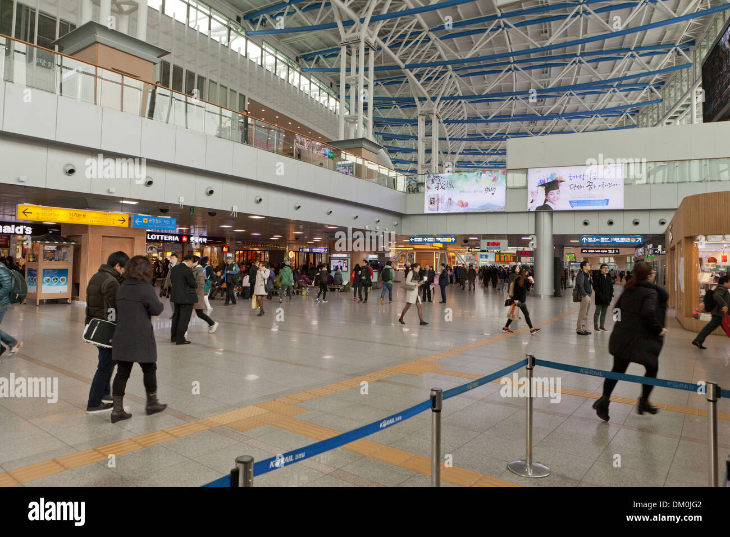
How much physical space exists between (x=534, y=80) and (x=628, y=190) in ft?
70.1

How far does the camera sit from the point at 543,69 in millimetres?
41719

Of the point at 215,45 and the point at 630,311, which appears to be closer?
the point at 630,311

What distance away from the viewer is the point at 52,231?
2600 cm

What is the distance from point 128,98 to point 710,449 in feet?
50.7

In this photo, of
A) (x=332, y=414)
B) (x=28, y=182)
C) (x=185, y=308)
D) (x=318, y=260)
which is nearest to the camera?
(x=332, y=414)

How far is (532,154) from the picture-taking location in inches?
1041

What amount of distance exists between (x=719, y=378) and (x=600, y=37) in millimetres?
30465

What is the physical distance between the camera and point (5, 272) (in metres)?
7.21

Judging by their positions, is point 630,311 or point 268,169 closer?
point 630,311

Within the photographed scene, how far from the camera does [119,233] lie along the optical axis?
55.8 ft

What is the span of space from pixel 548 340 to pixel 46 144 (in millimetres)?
14017

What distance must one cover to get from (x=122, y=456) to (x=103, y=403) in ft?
5.19

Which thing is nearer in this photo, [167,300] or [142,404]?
[142,404]

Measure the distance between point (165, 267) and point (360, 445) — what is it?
2856cm

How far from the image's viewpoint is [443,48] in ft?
117

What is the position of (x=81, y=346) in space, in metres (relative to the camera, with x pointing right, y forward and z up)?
(-5.49, 8.74, -1.52)

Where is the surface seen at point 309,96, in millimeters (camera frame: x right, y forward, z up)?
(-4801, 38812, 14741)

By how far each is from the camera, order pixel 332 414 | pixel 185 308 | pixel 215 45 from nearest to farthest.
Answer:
pixel 332 414, pixel 185 308, pixel 215 45

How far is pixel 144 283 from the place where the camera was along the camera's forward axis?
4863 millimetres

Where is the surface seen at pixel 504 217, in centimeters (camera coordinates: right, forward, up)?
(853, 2762, 314)

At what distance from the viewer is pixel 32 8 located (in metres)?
21.6

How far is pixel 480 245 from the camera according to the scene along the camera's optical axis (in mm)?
31391
